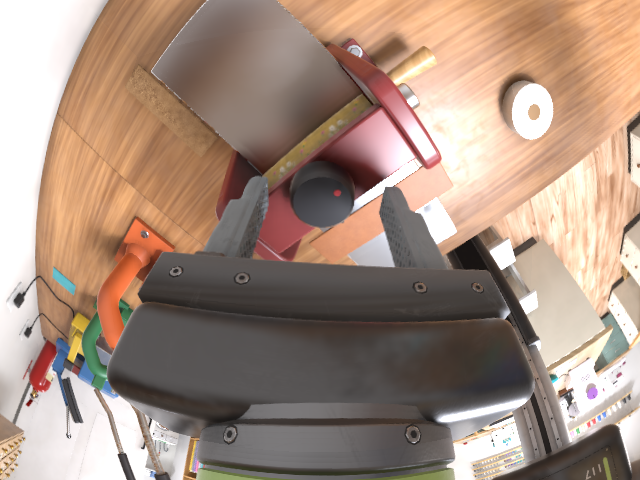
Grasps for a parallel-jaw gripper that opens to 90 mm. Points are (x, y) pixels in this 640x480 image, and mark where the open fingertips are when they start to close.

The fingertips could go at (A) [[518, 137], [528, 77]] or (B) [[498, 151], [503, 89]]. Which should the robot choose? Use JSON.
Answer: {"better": "A", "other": "slips"}

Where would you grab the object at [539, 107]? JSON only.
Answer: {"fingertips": [[516, 136], [532, 78]]}

